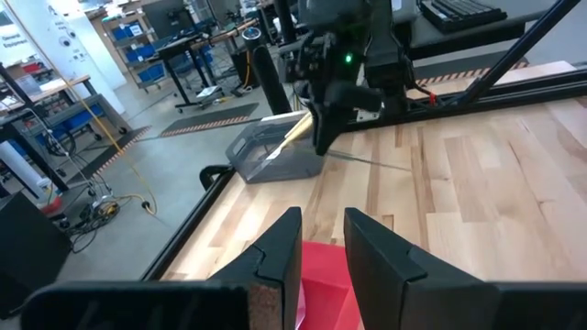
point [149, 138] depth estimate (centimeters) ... 429
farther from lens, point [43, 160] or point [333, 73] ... point [43, 160]
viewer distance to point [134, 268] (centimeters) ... 196
